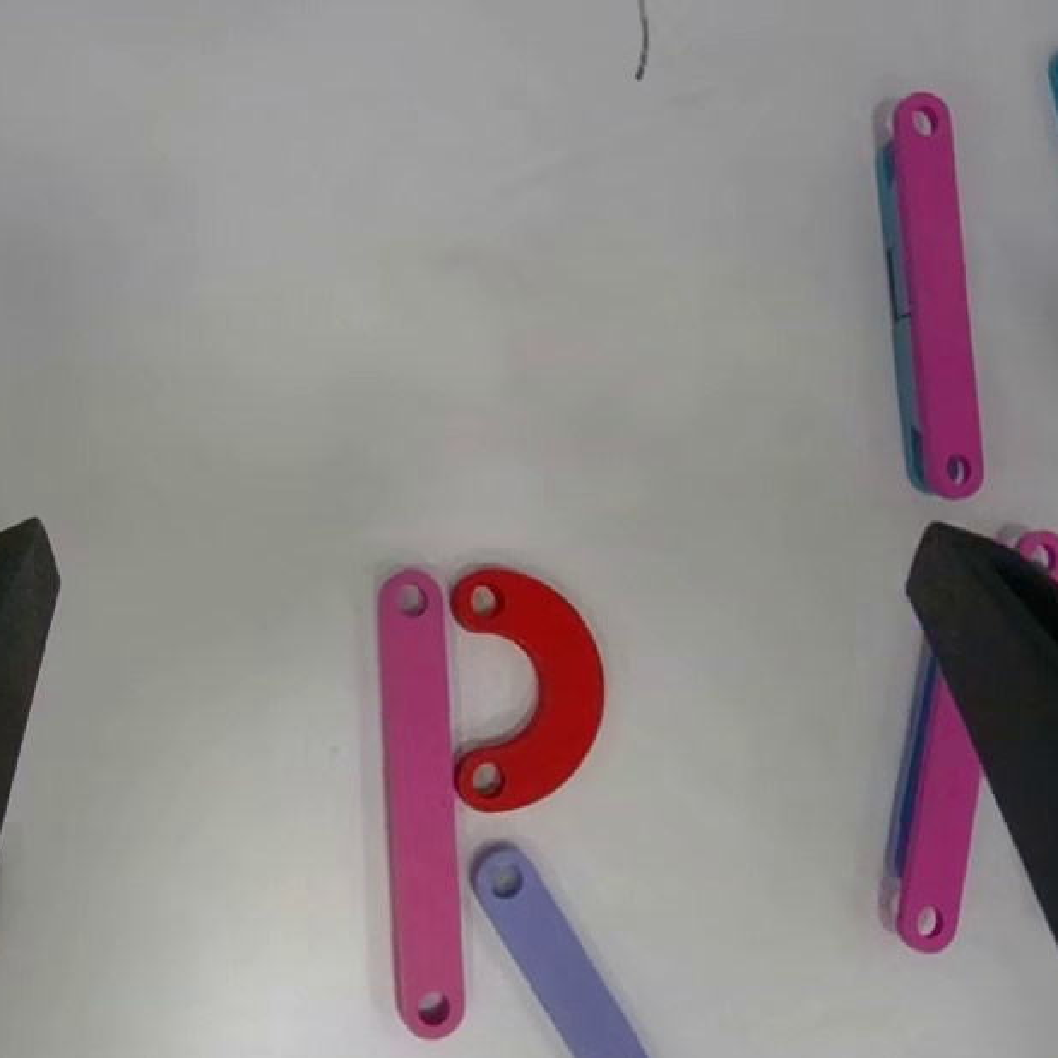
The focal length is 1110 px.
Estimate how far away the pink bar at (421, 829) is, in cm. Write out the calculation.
Physical size ≈ 13.1 cm
Opposite edges: (409, 570), (432, 1037)
Apparent size = √((432 − 409)² + (1037 − 570)²) = 468 px
Distance = focal length × physical size / apparent size = 1110 × 13.1 / 468 = 31.1 cm
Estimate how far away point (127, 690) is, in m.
0.30
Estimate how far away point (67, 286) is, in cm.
30.3
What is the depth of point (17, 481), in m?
0.30
